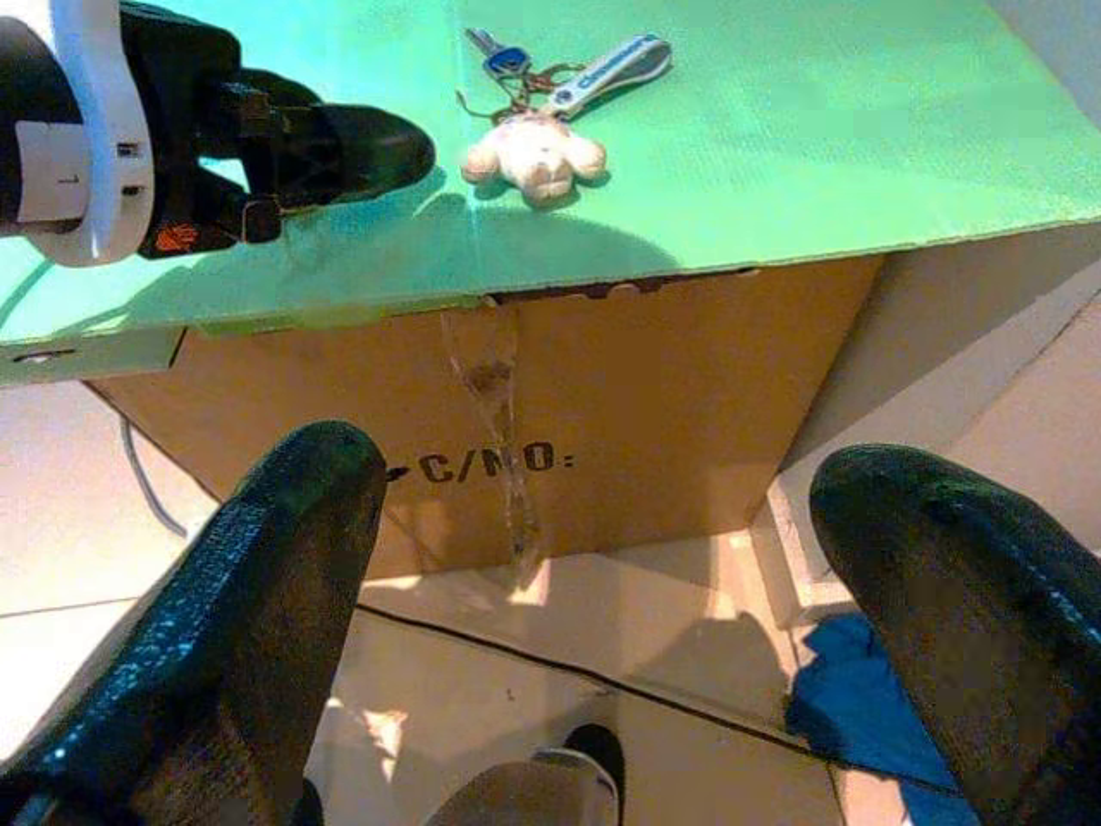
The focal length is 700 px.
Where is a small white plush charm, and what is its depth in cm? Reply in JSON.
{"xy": [534, 150], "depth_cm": 26.4}
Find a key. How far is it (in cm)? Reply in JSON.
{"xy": [506, 61], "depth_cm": 33.8}
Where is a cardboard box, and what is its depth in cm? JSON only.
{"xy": [659, 403], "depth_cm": 51.3}
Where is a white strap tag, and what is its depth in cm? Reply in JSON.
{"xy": [637, 61], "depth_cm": 31.3}
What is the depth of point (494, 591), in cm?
79.0
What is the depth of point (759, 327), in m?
0.449
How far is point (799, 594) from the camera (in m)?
0.685
